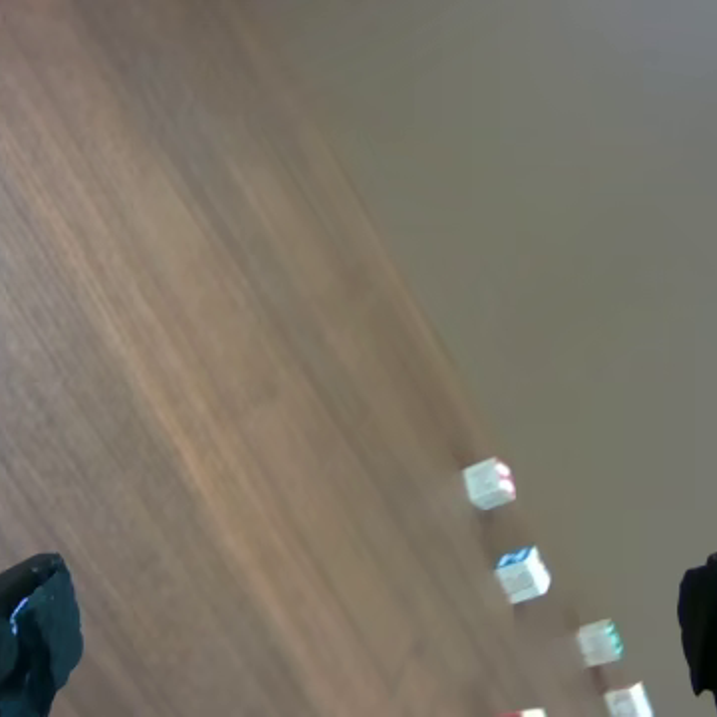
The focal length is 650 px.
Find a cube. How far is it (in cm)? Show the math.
Position in the image: (518, 568)
Endpoints: (512, 553), (533, 596)
Size in the image = √((533 − 512)² + (596 − 553)²) = 48 px
Real size ≈ 3.5 cm
Depth = focal length × real size ÷ size in the image = 650 × 3.5 ÷ 48 = 47.4 cm
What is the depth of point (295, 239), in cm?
45.3
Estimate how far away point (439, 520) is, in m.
0.453
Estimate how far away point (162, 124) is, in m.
0.371
